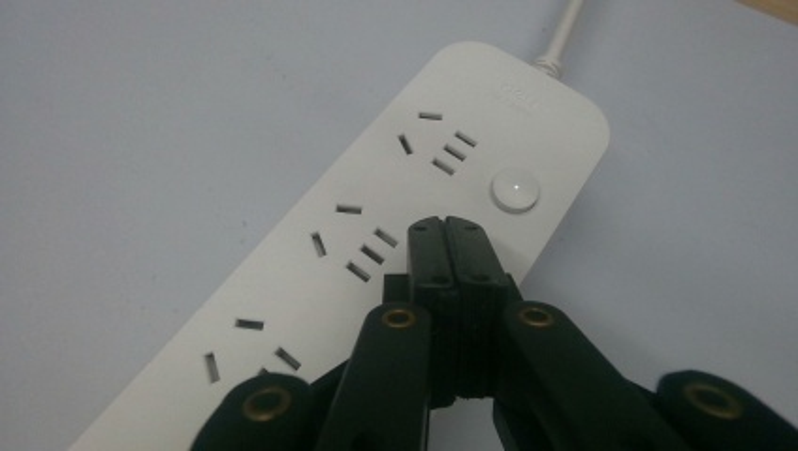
Prompt: How far back from the lens is the round white button at (514, 185)?
A) 1.28 meters B) 0.12 meters C) 0.59 meters D) 0.27 meters
Response: B

